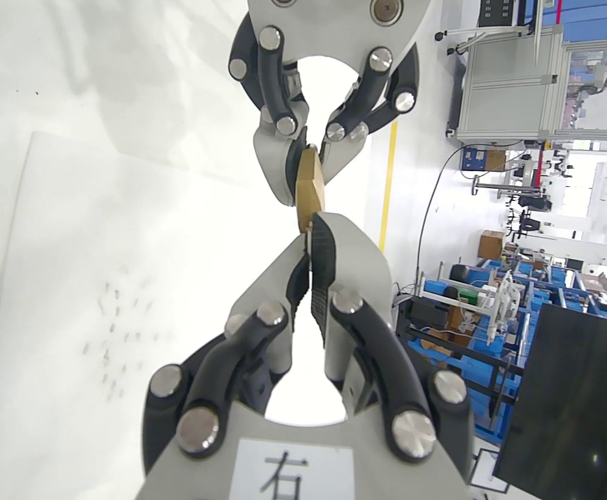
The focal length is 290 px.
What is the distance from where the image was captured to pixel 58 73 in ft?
0.571

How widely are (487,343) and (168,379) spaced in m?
3.157

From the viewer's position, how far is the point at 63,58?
0.570 ft

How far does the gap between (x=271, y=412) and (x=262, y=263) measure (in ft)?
0.786

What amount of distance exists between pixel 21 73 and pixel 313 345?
45.7cm

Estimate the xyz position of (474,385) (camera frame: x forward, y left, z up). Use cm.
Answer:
(219.9, -129.7, -101.4)

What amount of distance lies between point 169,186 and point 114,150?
2.02 inches

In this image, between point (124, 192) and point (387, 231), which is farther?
point (387, 231)

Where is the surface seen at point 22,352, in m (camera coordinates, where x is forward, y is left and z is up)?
(0.195, 0.204, -0.076)

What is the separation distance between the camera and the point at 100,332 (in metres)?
0.232

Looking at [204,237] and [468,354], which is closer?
[204,237]

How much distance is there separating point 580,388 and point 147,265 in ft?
8.446

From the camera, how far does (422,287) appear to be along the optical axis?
3036 millimetres

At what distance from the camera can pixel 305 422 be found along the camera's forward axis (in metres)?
0.510

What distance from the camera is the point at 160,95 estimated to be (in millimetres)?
225

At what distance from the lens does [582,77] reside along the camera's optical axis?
2.243 metres

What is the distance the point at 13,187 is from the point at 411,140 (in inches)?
100.06

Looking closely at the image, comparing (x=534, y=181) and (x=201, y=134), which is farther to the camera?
(x=534, y=181)

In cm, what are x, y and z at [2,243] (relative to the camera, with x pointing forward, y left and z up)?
(17.5, 20.0, 0.3)

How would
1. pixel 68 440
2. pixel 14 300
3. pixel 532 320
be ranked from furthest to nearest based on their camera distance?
pixel 532 320 > pixel 68 440 > pixel 14 300

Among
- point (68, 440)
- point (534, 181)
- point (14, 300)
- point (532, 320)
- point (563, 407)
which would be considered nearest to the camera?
point (14, 300)

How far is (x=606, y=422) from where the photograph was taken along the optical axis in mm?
1712

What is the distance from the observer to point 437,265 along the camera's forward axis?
3519 millimetres
